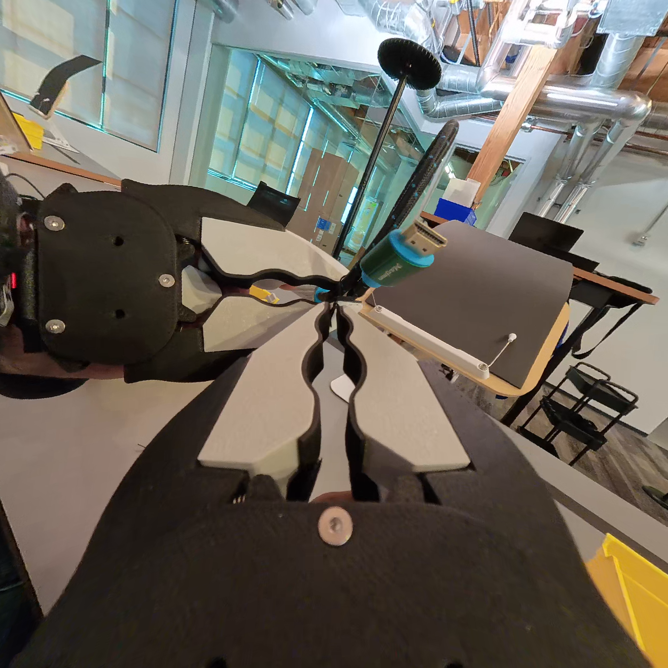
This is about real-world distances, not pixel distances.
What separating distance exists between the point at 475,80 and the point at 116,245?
4018 millimetres

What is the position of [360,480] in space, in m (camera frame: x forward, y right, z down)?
(0.370, 0.035, 0.193)

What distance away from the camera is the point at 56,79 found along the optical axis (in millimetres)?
1575

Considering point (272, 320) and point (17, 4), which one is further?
point (17, 4)

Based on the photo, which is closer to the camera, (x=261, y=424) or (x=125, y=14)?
(x=261, y=424)

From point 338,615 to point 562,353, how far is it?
2.221 metres

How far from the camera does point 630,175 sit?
130.68 inches

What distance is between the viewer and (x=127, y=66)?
3647 millimetres

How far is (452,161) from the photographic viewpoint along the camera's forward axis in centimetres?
406.0

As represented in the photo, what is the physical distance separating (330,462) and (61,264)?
1.169ft

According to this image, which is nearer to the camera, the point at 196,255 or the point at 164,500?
the point at 164,500

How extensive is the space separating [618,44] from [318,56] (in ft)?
8.931

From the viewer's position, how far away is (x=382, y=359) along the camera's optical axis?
0.095m

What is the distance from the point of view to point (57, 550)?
0.210 meters

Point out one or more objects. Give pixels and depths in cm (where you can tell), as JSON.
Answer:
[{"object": "yellow bin", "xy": [636, 596]}, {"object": "black panel", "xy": [470, 300], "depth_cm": 50.9}, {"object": "grey table", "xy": [90, 452], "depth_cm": 27.8}]

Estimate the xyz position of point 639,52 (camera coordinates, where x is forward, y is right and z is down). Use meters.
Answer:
(2.515, 2.743, -2.528)

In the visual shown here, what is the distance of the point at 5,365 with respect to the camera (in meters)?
0.150

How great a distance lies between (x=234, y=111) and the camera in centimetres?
465.8
